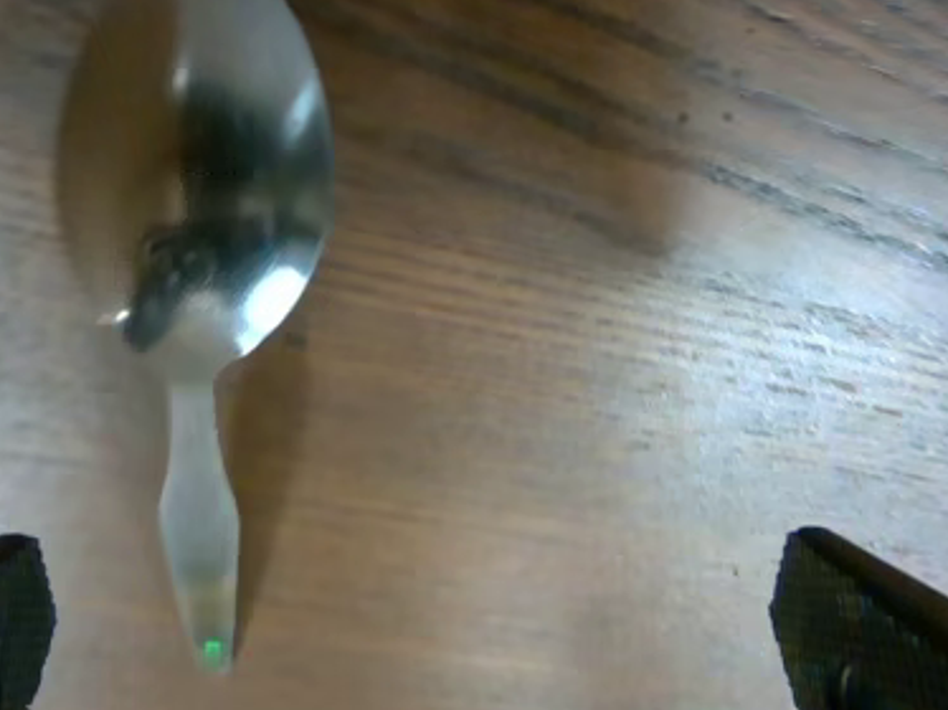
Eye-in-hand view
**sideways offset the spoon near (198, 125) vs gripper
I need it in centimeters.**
Looks like 2.0 cm left.

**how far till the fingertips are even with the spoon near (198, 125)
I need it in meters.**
Around 0.008 m forward.

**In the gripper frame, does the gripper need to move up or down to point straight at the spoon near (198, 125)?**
It's up.

